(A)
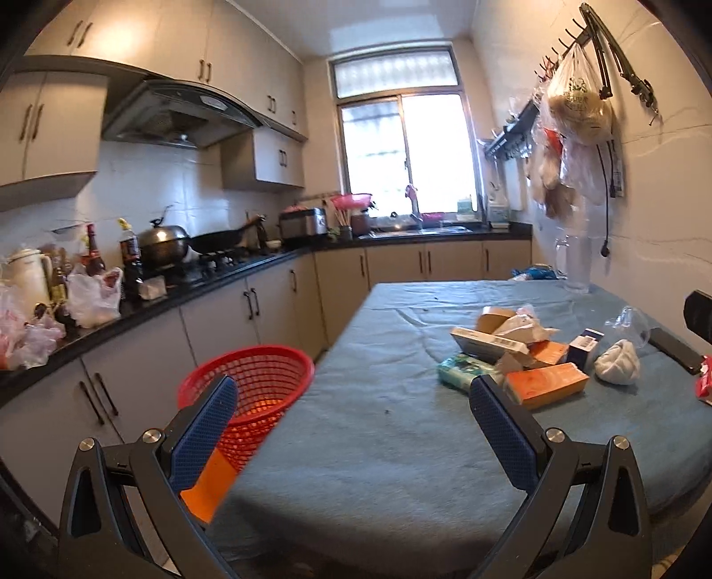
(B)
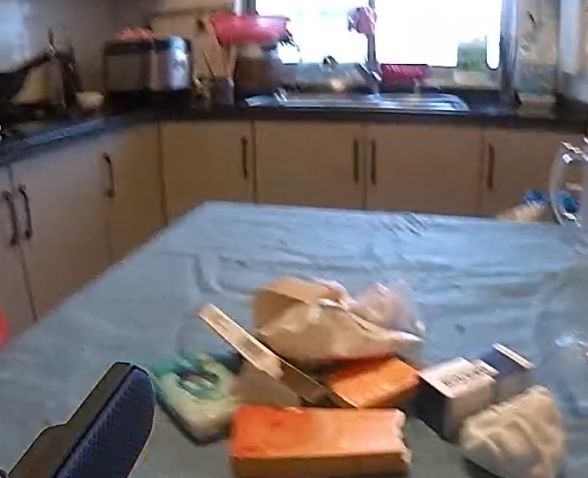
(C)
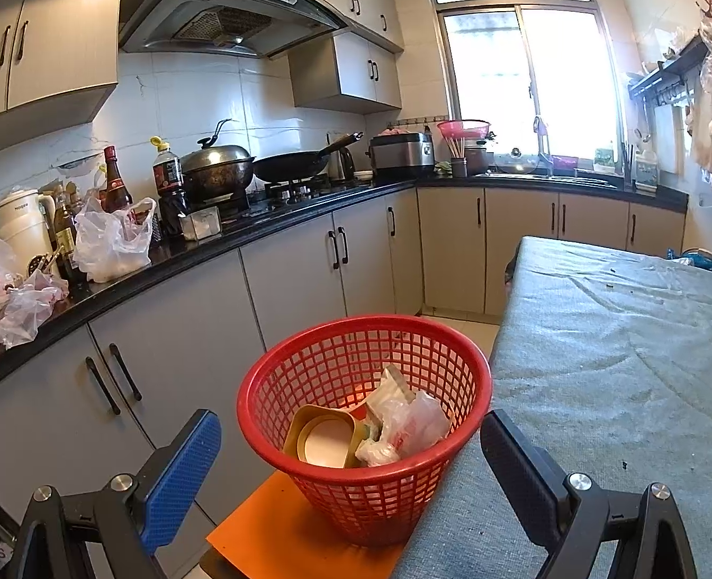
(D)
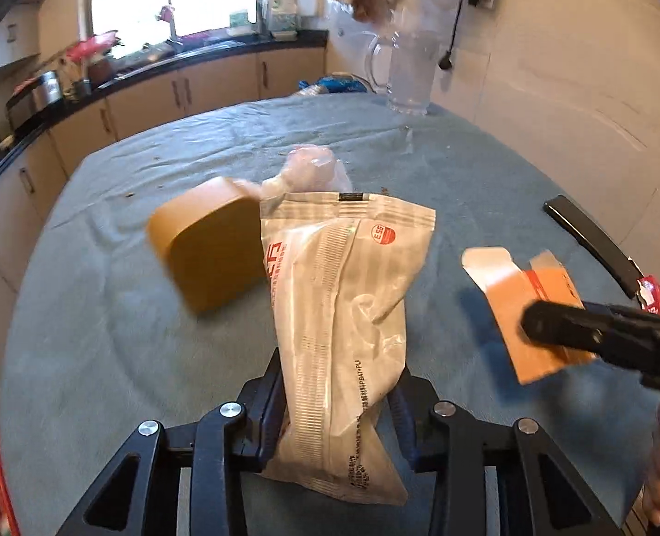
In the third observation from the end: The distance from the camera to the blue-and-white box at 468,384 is 0.34 metres.
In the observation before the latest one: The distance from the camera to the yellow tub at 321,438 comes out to 0.28 metres.
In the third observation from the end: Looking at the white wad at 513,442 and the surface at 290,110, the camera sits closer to the white wad at 513,442.
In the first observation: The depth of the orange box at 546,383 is 0.23 metres.
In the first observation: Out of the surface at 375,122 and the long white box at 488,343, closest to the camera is the long white box at 488,343.
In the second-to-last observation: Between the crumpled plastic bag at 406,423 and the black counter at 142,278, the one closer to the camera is the crumpled plastic bag.
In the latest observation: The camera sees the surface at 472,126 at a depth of 0.43 metres.
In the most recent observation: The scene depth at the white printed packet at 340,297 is 0.09 metres.
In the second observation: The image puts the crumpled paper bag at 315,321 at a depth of 0.37 metres.
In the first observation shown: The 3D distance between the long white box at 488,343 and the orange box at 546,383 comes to 0.09 metres.
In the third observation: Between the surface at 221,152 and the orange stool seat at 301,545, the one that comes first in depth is the orange stool seat at 301,545.
